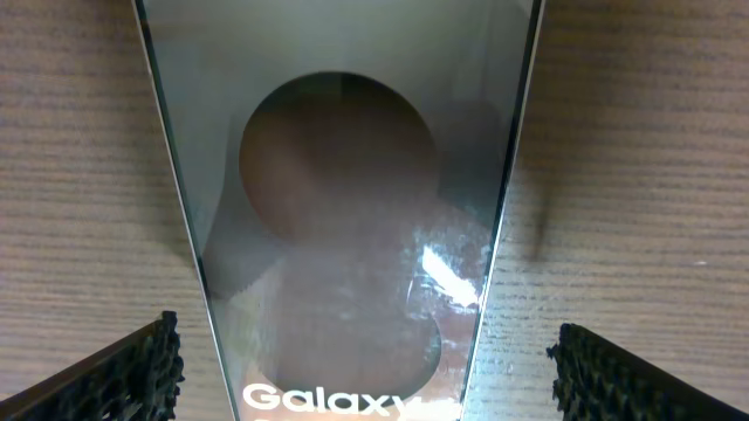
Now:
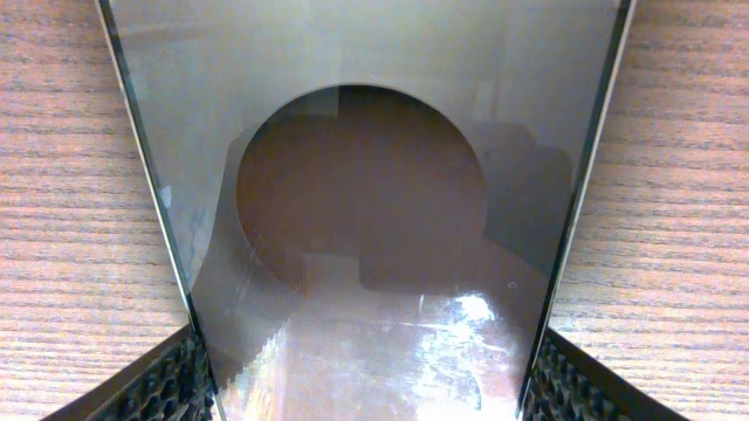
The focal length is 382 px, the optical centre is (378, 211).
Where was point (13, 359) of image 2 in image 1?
[40, 309]
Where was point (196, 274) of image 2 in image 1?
[202, 228]
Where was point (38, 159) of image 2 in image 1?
[72, 132]
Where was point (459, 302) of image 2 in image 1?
[420, 252]
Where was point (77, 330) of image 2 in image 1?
[98, 282]
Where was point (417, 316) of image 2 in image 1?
[386, 265]
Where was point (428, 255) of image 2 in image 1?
[394, 213]
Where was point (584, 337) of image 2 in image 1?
[529, 290]
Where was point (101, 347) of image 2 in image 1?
[117, 298]
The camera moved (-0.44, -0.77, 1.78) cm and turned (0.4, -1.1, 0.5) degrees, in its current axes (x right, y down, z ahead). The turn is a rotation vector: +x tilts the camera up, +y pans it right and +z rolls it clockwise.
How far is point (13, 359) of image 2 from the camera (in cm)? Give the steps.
Match in image 1: (40, 309)
Lens distortion: small
Without the rotation = (40, 309) rotated by (-0.4, 1.1, -0.5) degrees = (53, 313)
Parallax in y = 313 - 359 = -46 px
Pixels from centre = 313 - 211 = 102 px
Depth = (focal length * move down - pixels from centre * move ahead) / parallax = (382 * (-0.77) - 102 * 1.78) / (-46) = (-294.14 - 181.56) / (-46) = -475.7 / (-46) = 10.3 cm
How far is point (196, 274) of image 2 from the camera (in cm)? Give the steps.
Match in image 1: (202, 228)
Lens distortion: small
Without the rotation = (202, 228) rotated by (-0.4, 1.1, -0.5) degrees = (211, 232)
Parallax in y = 232 - 274 = -42 px
Pixels from centre = 232 - 211 = 21 px
Depth = (focal length * move down - pixels from centre * move ahead) / parallax = (382 * (-0.77) - 21 * 1.78) / (-42) = (-294.14 - 37.38) / (-42) = -331.52 / (-42) = 7.9 cm
